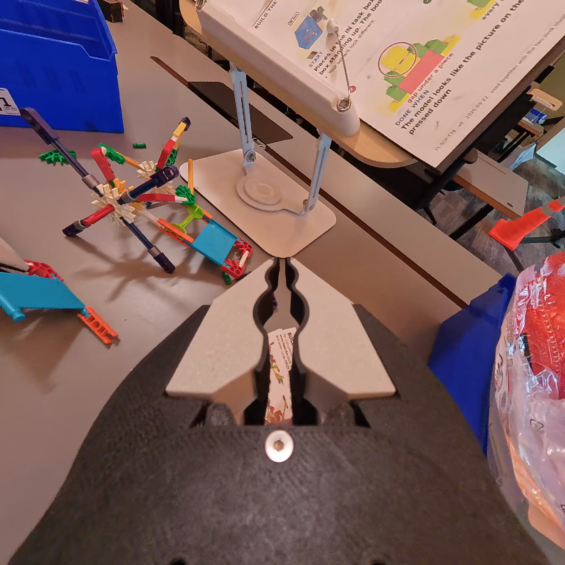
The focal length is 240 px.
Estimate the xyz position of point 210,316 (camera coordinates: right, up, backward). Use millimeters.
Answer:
(-27, -13, -89)

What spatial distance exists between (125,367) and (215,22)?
0.333 m

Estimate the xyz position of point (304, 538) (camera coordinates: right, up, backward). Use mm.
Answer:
(4, -41, -38)

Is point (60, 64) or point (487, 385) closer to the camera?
point (487, 385)

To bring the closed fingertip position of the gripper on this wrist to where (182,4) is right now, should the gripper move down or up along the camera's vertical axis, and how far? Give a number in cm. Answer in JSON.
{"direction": "up", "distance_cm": 29.8}

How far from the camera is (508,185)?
1.432 metres

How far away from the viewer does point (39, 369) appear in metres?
0.183

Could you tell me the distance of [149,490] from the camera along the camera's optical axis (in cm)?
4.3

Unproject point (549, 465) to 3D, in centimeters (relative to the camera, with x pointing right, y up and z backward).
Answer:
(21.1, -14.4, -18.7)

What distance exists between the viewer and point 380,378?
0.068m

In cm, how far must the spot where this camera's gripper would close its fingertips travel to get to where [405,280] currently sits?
29.4

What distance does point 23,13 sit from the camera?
352 mm

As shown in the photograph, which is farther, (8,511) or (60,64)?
(60,64)

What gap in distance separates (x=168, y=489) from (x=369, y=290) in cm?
32.9

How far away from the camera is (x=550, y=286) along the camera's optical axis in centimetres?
24.8

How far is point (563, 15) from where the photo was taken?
0.552 ft

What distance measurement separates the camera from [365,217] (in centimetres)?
44.1

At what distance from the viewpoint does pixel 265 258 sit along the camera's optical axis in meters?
0.314

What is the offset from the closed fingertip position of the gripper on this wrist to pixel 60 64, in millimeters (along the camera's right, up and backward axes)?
(-261, 241, -126)

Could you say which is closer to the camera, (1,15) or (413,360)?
(413,360)

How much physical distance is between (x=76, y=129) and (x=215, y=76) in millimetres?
418

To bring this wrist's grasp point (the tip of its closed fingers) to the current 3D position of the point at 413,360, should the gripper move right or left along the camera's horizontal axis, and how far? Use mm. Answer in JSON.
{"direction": "right", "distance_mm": 40}

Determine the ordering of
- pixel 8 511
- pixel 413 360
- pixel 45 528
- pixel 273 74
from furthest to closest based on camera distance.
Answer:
1. pixel 273 74
2. pixel 8 511
3. pixel 413 360
4. pixel 45 528

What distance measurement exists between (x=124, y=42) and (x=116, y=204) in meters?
0.628

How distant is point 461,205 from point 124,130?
3399 millimetres

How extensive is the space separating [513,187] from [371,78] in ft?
6.105

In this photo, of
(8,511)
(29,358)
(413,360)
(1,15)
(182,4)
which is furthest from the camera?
(1,15)
